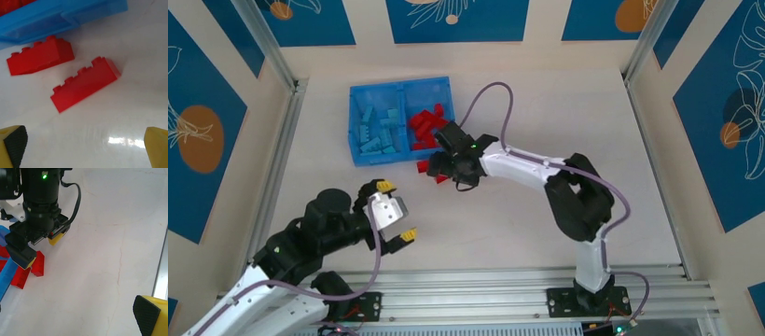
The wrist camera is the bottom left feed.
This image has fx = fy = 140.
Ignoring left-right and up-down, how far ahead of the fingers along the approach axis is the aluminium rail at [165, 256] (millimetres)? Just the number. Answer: 199
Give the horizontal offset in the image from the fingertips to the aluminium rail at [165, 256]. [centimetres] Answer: right by 22.0
